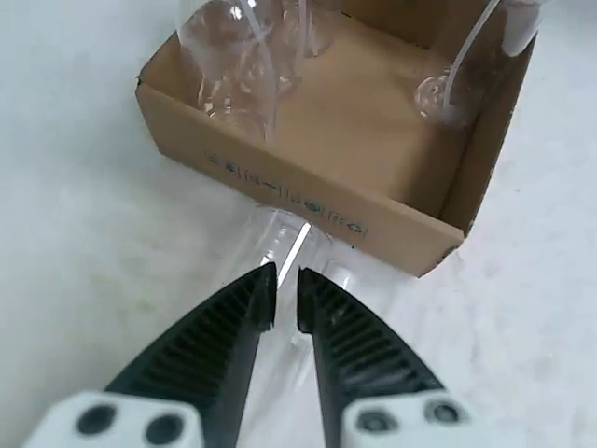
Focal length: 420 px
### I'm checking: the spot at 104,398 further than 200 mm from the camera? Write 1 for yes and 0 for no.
0

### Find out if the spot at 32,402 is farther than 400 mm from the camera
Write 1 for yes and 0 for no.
0

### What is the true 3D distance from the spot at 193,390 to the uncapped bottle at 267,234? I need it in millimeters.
approx 139 mm

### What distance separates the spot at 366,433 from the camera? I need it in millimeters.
73 mm, roughly.

